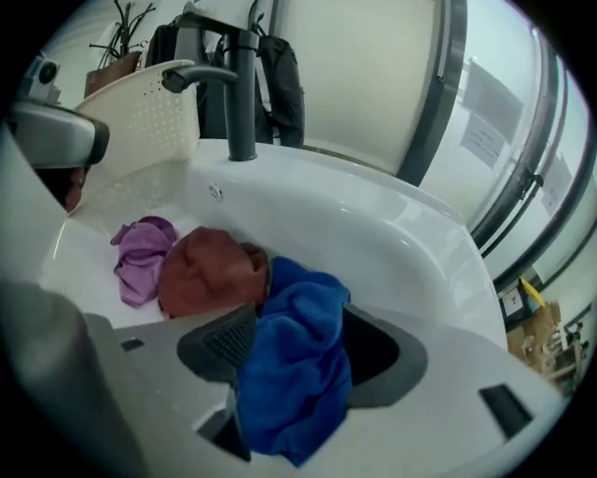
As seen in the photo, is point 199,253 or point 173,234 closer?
point 199,253

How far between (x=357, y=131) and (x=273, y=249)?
0.920m

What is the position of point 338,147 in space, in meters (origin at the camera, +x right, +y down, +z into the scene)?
(0.267, -0.584, 0.816)

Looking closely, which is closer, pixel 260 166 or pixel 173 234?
pixel 260 166

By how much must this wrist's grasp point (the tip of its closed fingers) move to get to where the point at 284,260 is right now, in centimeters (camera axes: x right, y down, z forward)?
(-0.9, -2.3, 6.7)

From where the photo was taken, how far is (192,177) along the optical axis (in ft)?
0.612

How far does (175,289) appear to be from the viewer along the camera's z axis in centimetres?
13.1

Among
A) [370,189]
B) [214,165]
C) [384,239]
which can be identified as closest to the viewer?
[384,239]

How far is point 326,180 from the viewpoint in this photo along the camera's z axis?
158mm

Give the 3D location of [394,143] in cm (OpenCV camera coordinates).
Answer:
(56.6, -54.9, 63.9)

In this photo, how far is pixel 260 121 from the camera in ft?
1.117

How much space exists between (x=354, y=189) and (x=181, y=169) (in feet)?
0.897

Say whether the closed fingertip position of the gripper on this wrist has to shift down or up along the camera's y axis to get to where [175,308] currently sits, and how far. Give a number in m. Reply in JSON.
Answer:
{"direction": "down", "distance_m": 0.031}

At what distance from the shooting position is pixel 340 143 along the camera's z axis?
78.8cm

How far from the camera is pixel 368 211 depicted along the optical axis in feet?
0.414

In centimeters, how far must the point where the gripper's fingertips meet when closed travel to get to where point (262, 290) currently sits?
6.0

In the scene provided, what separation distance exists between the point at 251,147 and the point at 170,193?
21.3 centimetres

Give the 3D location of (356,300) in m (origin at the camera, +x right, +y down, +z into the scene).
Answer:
(0.070, 0.075, 0.152)

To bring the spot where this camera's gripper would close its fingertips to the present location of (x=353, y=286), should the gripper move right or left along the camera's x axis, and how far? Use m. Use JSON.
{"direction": "right", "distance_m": 0.070}

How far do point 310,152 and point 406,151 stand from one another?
802 millimetres

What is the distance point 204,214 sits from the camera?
0.695 feet

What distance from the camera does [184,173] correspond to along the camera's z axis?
19.0 centimetres

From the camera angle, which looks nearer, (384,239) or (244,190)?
(384,239)

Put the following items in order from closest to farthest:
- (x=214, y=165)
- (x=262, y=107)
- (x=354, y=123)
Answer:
1. (x=214, y=165)
2. (x=262, y=107)
3. (x=354, y=123)

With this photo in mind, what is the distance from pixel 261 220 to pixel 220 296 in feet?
0.329

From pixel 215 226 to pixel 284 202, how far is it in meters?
0.140

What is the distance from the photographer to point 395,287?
121 millimetres
